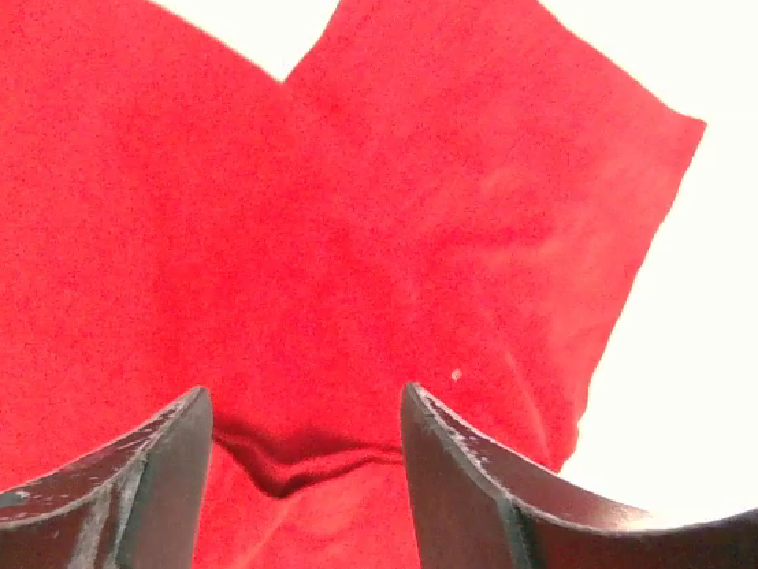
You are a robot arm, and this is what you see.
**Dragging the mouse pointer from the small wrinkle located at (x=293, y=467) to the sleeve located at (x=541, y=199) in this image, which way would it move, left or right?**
right

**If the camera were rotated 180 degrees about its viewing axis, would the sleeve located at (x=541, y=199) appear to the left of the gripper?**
yes

